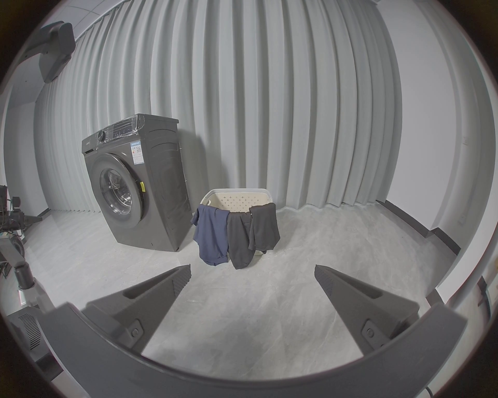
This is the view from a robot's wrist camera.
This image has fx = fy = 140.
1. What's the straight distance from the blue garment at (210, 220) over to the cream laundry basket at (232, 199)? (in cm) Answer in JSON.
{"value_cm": 27.8}
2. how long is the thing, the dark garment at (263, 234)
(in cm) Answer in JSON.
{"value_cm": 23.9}
